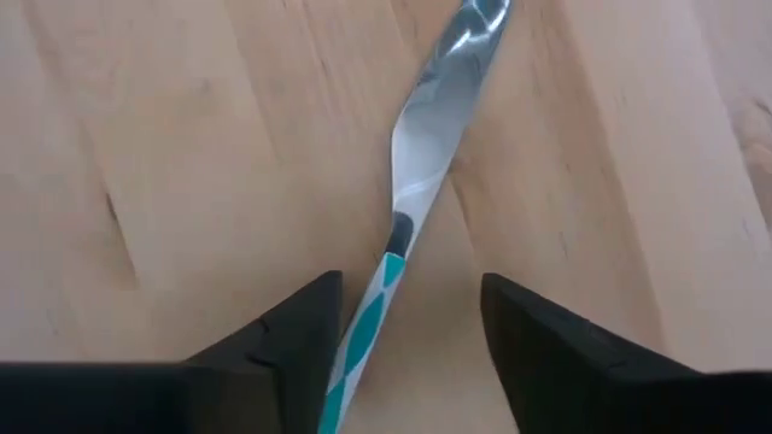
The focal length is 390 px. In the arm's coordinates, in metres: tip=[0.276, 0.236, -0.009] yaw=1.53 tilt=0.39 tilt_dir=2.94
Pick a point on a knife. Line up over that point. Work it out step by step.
Knife: pixel (404, 229)
Spot straight below the gripper: (419, 284)
Error right in the image ≈ -0.005 m
Error up in the image ≈ 0.016 m
Image right, in the arm's axes = (cos(yaw), sin(yaw)) = (cos(1.53), sin(1.53)) = (0.041, 0.999)
Image up, in the arm's axes = (-sin(yaw), cos(yaw)) = (-0.999, 0.041)
Move = error right × image right + error up × image up = -0.005 × (0.041, 0.999) + 0.016 × (-0.999, 0.041) = (-0.016, -0.004) m
Target = tip + move = (0.276, 0.236) + (-0.016, -0.004) = (0.260, 0.232) m
Distance to move = √((-0.016)² + (-0.004)²) = 0.016 m
Lined up before the move (within 0.02 m)? 0.016 < 0.02, so yes
